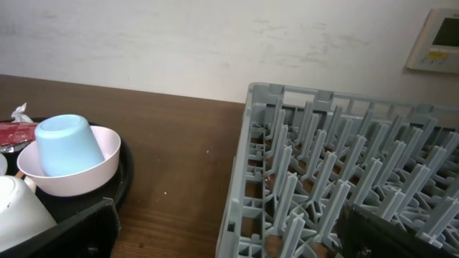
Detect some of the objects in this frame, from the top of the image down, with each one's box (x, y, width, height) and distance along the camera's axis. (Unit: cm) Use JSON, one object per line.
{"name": "white wall control panel", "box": [407, 9, 52, 64], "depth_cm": 48.6}
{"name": "gray plastic dish rack", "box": [216, 83, 243, 175], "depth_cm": 41.6}
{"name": "light blue cup", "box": [34, 115, 71, 61], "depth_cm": 28.2}
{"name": "red plastic wrapper", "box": [0, 123, 37, 30], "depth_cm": 36.2}
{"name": "pink bowl", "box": [17, 126, 104, 70], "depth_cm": 28.9}
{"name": "black round tray", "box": [3, 138, 131, 85], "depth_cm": 31.8}
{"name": "white cup", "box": [0, 176, 56, 76], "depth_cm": 20.0}

